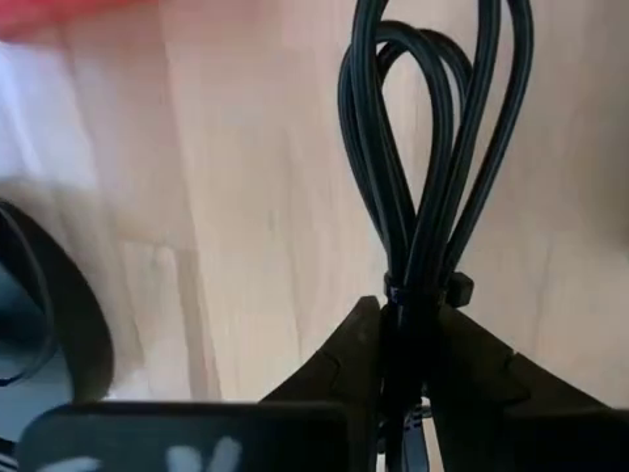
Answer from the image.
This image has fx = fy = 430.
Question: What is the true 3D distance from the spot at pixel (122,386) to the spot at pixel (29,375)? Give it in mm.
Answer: 43 mm

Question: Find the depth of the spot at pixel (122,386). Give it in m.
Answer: 0.237 m

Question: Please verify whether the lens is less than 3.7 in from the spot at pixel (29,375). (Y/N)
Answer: N

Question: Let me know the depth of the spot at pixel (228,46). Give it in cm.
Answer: 15.1 cm

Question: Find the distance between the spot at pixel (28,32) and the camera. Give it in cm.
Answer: 18.2 cm

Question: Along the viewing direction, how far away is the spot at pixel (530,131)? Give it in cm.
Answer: 12.3 cm

